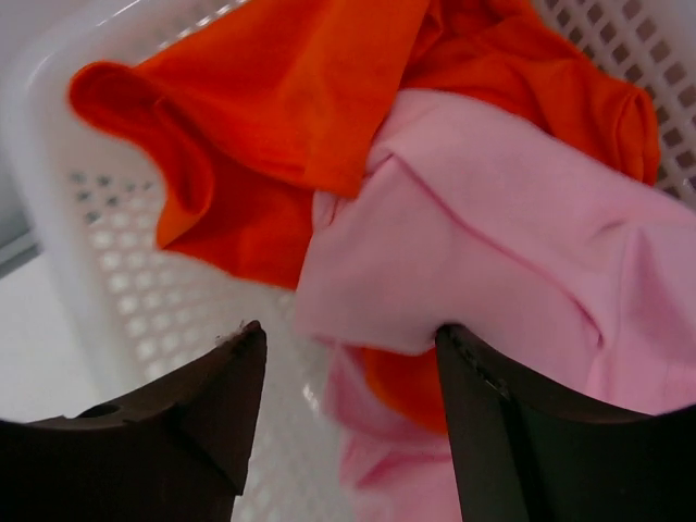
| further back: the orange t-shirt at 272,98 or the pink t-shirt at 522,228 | orange t-shirt |
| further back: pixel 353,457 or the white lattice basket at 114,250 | pixel 353,457 |
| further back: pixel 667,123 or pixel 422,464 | pixel 422,464 |
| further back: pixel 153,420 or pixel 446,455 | pixel 446,455 |
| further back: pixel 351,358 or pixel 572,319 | pixel 351,358 |
